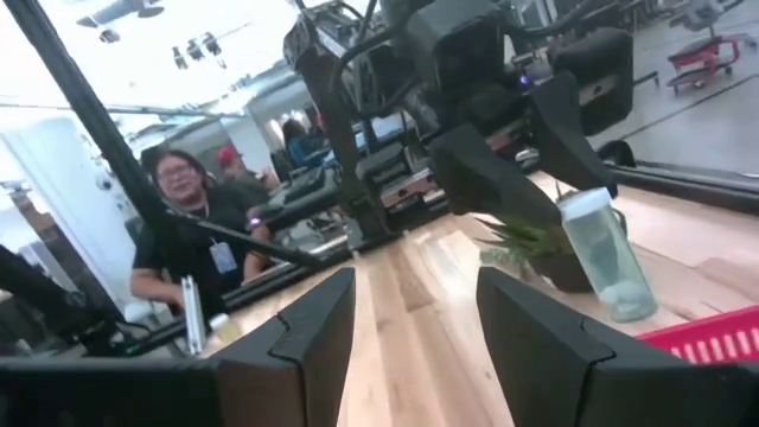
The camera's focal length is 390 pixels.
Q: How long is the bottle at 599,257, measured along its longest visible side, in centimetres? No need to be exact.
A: About 7 centimetres.
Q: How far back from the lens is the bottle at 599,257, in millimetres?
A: 180 millimetres, roughly.
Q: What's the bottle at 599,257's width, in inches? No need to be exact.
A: I'd estimate 1 inch.
